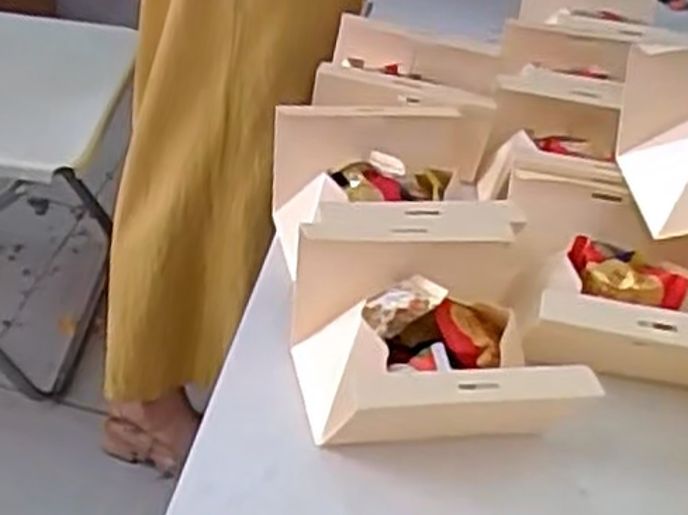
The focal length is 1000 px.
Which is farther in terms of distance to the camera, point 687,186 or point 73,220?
point 73,220

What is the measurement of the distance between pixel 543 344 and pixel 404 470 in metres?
0.105

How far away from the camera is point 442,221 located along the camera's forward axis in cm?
58.9

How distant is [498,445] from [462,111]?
0.246m

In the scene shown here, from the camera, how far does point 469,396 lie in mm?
486

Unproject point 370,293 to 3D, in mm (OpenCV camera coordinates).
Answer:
(15, 20, 572)

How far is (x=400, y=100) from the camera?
685 millimetres

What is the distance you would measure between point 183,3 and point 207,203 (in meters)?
0.247

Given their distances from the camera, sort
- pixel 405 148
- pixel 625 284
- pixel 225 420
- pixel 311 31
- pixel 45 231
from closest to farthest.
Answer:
pixel 225 420 → pixel 625 284 → pixel 405 148 → pixel 311 31 → pixel 45 231

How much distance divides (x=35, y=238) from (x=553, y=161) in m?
1.211

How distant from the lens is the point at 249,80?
3.487 ft

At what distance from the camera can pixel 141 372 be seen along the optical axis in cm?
130.2

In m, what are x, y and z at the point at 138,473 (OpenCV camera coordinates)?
(-0.276, 0.288, 1.339)

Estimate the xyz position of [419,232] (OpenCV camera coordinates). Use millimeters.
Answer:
(43, -15, 577)

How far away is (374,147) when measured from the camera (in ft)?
2.222

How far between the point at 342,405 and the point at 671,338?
7.34 inches

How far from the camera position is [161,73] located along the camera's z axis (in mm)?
1094

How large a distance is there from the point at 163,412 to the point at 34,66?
51.6 cm

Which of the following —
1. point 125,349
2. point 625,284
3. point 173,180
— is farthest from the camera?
point 125,349

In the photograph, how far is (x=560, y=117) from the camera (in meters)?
0.721

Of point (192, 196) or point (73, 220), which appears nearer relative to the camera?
point (192, 196)

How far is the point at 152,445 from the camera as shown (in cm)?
132.9

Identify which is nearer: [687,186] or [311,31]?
[687,186]
